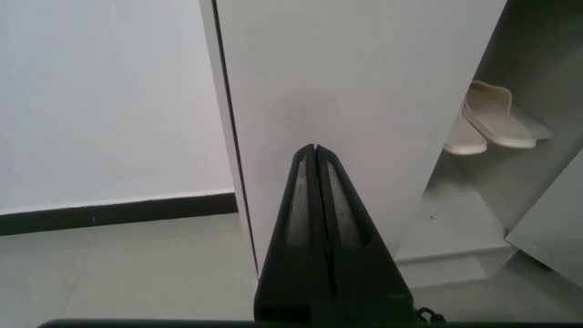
Operator: Guess how far the white slippers near [496, 124] is from the lens.
Robot: Approximately 0.450 metres
Operator: From this vantage point, how far off is the spot at pixel [178, 254]?
Robot: Approximately 0.693 metres
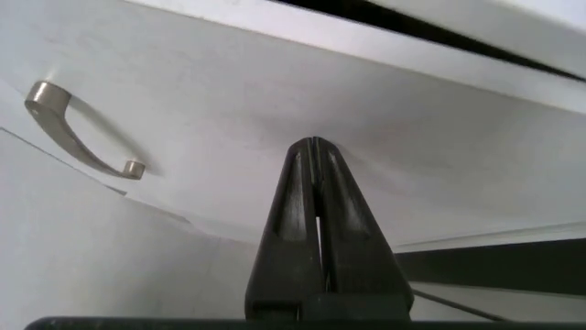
Operator: Guess how far the spot at pixel [176, 242] is from the lens.
Robot: Approximately 0.804 metres
Operator: From this vantage point, how far off is the spot at pixel [333, 138]?
Robot: Approximately 0.164 metres
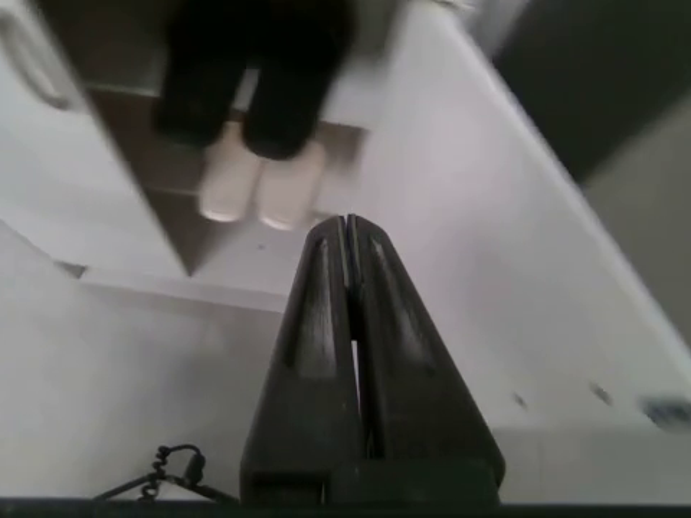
Operator: Guess how far the spot at pixel [117, 282] is from the lens.
Robot: Approximately 0.975 metres
Operator: From this vantage point, how far off is the spot at pixel [97, 71]?
Robot: Approximately 0.500 metres
